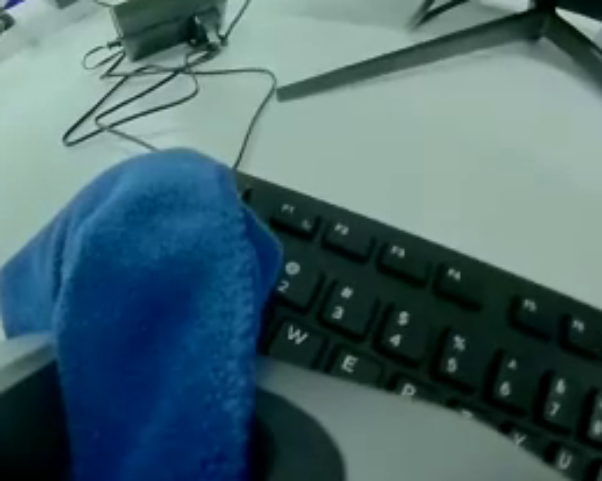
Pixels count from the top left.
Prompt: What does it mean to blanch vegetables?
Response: Boil briefly, then cool in ice water

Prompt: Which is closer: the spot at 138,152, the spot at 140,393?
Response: The spot at 140,393.

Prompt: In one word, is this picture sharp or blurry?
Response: Blurry

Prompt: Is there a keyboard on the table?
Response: Yes, there is a black keyboard on the table.

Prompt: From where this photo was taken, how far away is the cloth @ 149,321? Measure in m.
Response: 0.075 m.

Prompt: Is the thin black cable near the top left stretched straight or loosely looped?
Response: It is lying in loose loops on the table.

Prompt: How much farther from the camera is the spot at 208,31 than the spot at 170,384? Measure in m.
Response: 0.164 m.

